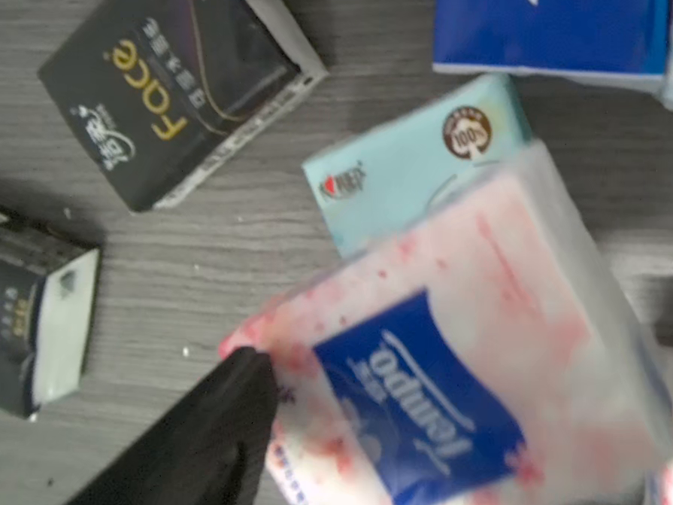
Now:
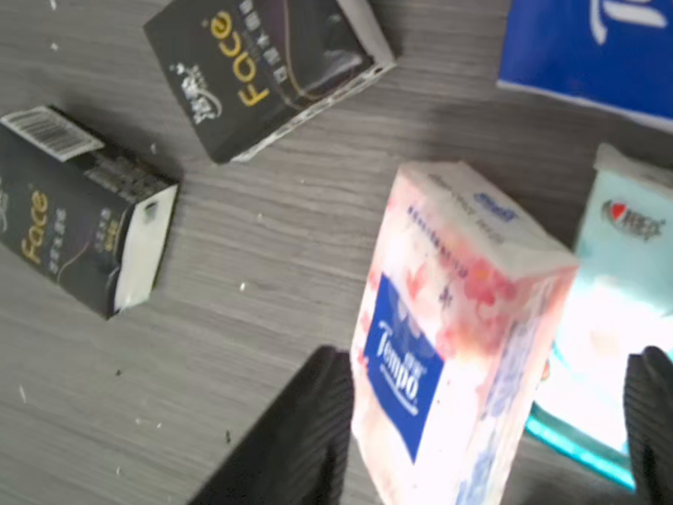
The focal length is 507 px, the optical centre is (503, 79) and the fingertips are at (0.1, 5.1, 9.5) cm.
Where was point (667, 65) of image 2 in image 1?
[605, 16]
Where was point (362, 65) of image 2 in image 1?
[287, 75]
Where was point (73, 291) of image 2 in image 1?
out of view
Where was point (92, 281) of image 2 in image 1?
[2, 376]
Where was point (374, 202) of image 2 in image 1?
[322, 227]
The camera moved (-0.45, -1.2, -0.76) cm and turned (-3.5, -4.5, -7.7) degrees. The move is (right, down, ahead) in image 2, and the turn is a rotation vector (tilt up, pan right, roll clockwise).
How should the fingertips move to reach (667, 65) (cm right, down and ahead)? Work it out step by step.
Match in image 1: (605, 16)
Lens distortion: small
Without the rotation = (605, 16) rotated by (3.5, 4.5, 7.7) degrees = (658, 0)
Disparity in y = 0 - 65 = -65 px
Pixels from centre = 0 - 79 = -79 px
Depth = (focal length * move down - pixels from centre * move ahead) / disparity = (507 * (-1.2) - (-79) * (-0.76)) / (-65) = (-608.4 - 60.04) / (-65) = -668.44 / (-65) = 10.3 cm
Right of the camera = (x - centre x) * depth / focal length = (667 - 503) * 10.3 / 507 = 3.3 cm
Down from the camera = (y - centre y) * depth / focal length = (65 - 79) * 10.3 / 507 = -0.3 cm
From the fingertips = (right, down, depth) - fingertips = (3.3, -0.3, 10.3) - (0.1, 5.1, 9.5) = (3.2, -5.4, 0.8) cm
Between the fingers? no
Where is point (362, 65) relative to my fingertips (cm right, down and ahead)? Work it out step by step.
Match in image 1: (287, 75)
Lens distortion: small
Without the rotation = (287, 75) rotated by (3.5, 4.5, 7.7) degrees = (336, 19)
Disparity in y = 19 - 65 = -46 px
Pixels from centre = 19 - 79 = -60 px
Depth = (focal length * move down - pixels from centre * move ahead) / disparity = (507 * (-1.2) - (-60) * (-0.76)) / (-46) = (-608.4 - 45.6) / (-46) = -654 / (-46) = 14.2 cm
Right of the camera = (x - centre x) * depth / focal length = (362 - 503) * 14.2 / 507 = -3.9 cm
Down from the camera = (y - centre y) * depth / focal length = (65 - 79) * 14.2 / 507 = -0.4 cm
From the fingertips = (right, down, depth) - fingertips = (-3.9, -0.4, 14.2) - (0.1, 5.1, 9.5) = (-4.0, -5.5, 4.7) cm
Between the fingers? no
